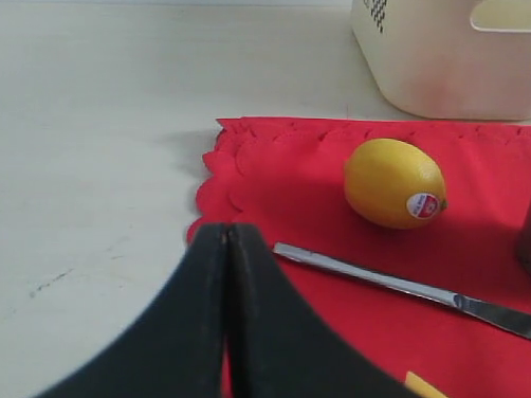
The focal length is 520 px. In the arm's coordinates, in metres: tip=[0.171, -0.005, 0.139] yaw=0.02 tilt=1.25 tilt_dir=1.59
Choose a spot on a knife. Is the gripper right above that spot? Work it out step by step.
Knife: pixel (419, 289)
Spot straight below the gripper: below the picture
Gap right in the picture ≈ 0.111 m
Gap up in the picture ≈ 0.105 m
Picture right, in the arm's axes = (cos(yaw), sin(yaw)) = (cos(0.02), sin(0.02)) = (1.000, 0.020)
Picture up, in the arm's axes = (-sin(yaw), cos(yaw)) = (-0.020, 1.000)
Move = gap right × picture right + gap up × picture up = 0.111 × (1.000, 0.020) + 0.105 × (-0.020, 1.000) = (0.109, 0.107) m
Goal = tip + move = (0.171, -0.005) + (0.109, 0.107) = (0.280, 0.102) m
Distance to move = √(0.109² + 0.107²) = 0.153 m
Lined up (within 0.02 m)? 0.153 ≥ 0.02, so no
